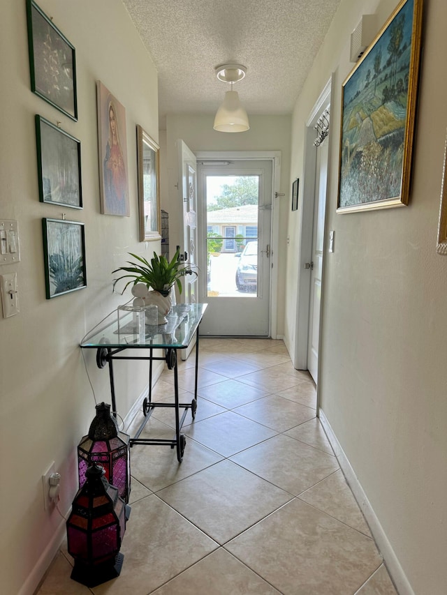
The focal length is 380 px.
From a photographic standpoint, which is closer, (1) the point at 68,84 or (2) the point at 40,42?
(2) the point at 40,42

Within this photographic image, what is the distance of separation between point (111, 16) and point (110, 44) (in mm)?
146

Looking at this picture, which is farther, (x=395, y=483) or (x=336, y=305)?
(x=336, y=305)

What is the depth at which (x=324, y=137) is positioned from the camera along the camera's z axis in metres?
2.84

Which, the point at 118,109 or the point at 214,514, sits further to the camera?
the point at 118,109

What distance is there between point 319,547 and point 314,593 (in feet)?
0.67

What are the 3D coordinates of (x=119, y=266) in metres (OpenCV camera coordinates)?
(-0.61, -0.18, 2.25)

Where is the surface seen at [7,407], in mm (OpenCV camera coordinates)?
(-642, 328, 1141)

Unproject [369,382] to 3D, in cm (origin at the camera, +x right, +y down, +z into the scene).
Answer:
(63, 36, 164)

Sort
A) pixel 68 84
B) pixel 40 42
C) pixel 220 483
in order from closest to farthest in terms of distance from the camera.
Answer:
pixel 40 42, pixel 68 84, pixel 220 483

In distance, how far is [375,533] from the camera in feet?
4.98

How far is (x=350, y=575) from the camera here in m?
1.37

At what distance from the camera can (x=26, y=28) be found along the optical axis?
1.21 m

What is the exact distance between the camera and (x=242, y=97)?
11.9ft

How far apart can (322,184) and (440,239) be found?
2092 millimetres

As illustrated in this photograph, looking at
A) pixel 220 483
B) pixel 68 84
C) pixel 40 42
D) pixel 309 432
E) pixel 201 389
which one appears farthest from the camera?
pixel 201 389

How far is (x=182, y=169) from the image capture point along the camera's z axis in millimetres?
3258

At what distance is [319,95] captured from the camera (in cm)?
267

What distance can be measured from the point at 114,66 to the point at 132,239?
0.97 meters

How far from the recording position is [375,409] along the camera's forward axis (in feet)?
5.16

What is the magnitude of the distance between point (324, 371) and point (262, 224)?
7.68ft

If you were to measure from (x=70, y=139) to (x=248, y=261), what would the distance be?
3.07m

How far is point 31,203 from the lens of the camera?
1.27 meters
